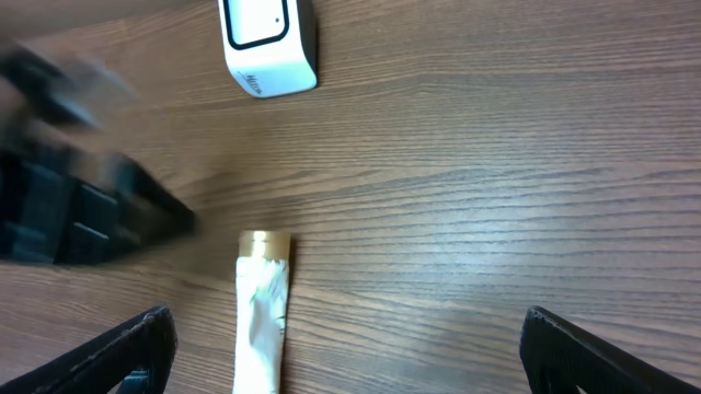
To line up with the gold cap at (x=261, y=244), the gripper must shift left.
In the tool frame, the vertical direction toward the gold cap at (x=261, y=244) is down.
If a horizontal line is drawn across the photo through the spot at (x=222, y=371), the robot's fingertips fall above it.
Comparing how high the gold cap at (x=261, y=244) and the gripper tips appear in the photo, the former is higher.
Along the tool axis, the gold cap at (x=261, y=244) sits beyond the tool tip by 8in.
